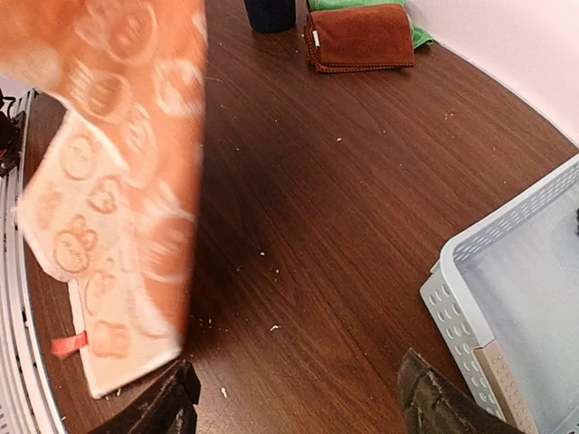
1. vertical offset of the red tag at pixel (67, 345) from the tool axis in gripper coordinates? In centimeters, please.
Down: 13.0 centimeters.
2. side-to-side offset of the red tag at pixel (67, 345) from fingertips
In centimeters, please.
Left: 23.5 centimeters.
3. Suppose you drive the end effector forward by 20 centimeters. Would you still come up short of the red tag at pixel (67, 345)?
No.
